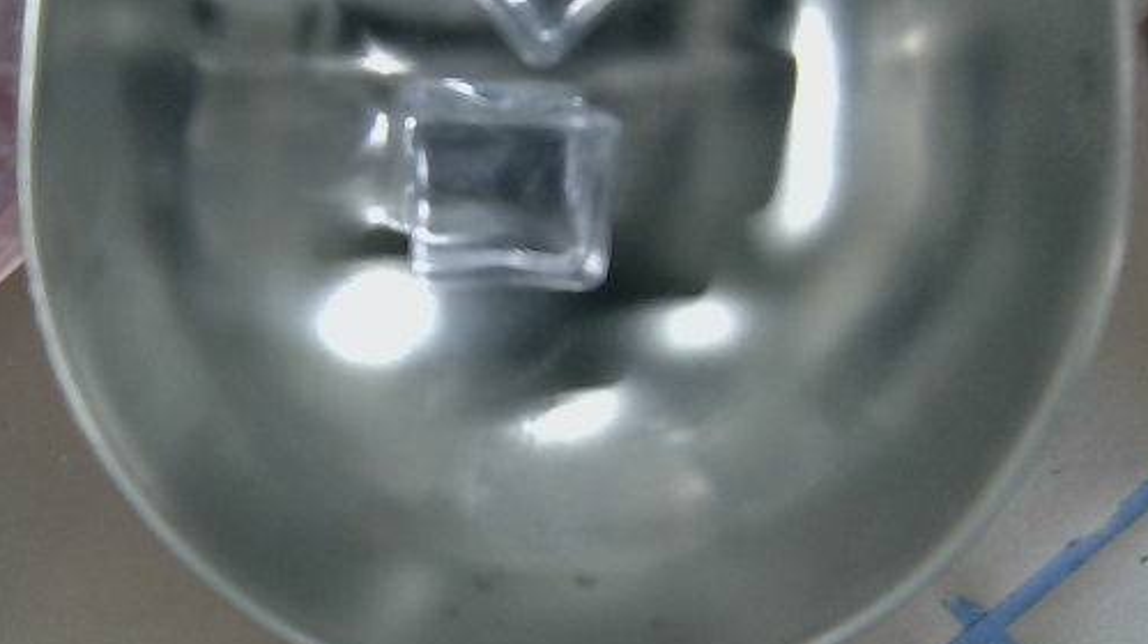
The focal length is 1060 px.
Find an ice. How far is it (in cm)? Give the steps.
Position in the image: (509, 157)
Edge pixels: (502, 280), (508, 82)
Apparent size = sqrt((508 - 502)**2 + (280 - 82)**2) = 198 px
Real size ~ 2.4 cm
Depth = focal length * real size / apparent size = 1060 * 2.4 / 198 = 12.8 cm
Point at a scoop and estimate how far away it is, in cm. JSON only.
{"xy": [652, 42], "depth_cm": 12.9}
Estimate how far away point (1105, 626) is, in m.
0.378
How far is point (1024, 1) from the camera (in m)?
0.121
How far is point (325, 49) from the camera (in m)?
0.129
